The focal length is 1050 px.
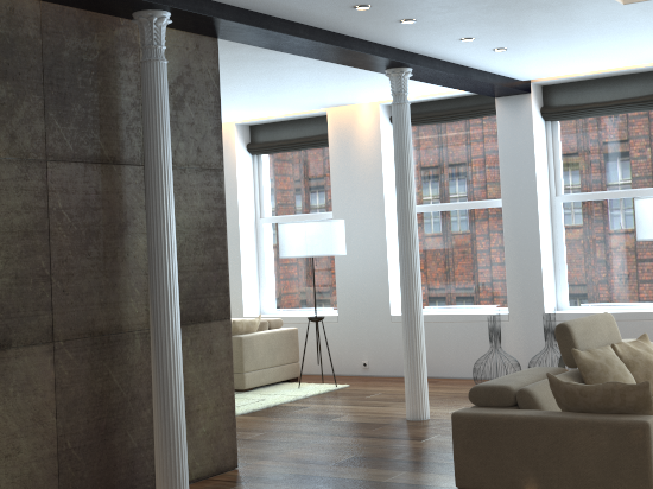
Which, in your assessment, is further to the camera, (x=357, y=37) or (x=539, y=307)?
(x=539, y=307)

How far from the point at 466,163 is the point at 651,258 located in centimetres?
225

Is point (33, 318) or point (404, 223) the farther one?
point (404, 223)

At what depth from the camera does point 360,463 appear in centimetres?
706

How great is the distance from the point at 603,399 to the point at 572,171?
6084 millimetres

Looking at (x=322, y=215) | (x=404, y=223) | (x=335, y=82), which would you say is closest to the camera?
(x=404, y=223)

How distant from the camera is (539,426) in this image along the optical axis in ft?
16.4

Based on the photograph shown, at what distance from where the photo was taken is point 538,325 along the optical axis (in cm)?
1057

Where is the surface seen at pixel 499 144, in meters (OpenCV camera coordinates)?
(1.78, -1.03, 10.74)

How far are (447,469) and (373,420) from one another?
6.76 ft

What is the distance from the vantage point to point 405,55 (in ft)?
27.6

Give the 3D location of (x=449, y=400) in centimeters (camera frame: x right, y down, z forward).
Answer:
(112, 141, 961)

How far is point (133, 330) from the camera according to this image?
637cm

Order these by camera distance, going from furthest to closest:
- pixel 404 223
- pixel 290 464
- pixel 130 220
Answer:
pixel 404 223, pixel 290 464, pixel 130 220

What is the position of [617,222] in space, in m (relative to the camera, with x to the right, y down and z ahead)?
(2.90, -0.22, 10.41)

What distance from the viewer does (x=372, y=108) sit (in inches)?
456

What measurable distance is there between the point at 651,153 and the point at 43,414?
6.74 m

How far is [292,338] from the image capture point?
37.9ft

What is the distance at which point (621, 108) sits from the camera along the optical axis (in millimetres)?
10247

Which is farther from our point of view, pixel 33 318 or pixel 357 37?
pixel 357 37

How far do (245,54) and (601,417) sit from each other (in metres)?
4.49

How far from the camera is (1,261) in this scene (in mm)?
5593

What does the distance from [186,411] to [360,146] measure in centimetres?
554
